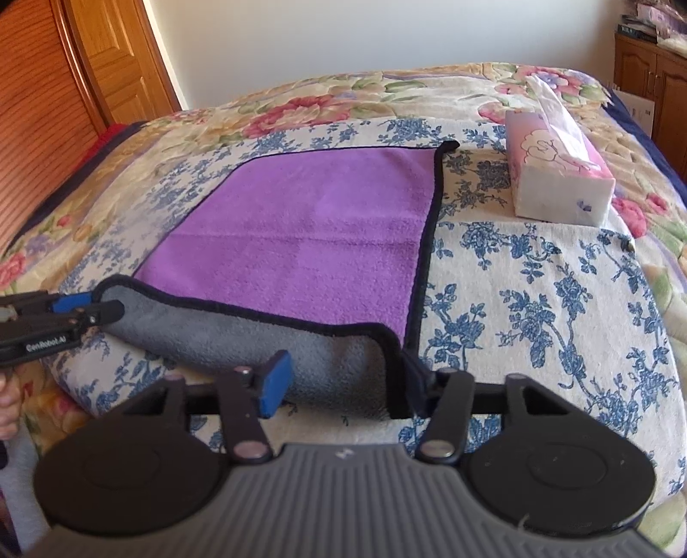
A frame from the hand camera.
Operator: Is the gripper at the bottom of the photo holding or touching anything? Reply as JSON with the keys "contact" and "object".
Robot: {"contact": true, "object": "corner of the purple and grey cloth"}
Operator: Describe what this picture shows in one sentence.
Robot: A gripper reaches over a table or bed covered in floral fabric, where a purple and grey cloth with black edging lies partly folded near a box of tissues.
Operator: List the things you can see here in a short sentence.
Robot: There is a purple and grey cloth, a tissue box, floral fabrics, a black gripper, another gripper at the left, part of a hand, and wooden furniture.
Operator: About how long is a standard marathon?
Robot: About 42.2 kilometres
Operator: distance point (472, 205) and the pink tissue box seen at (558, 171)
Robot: That's roughly 3.4 inches.
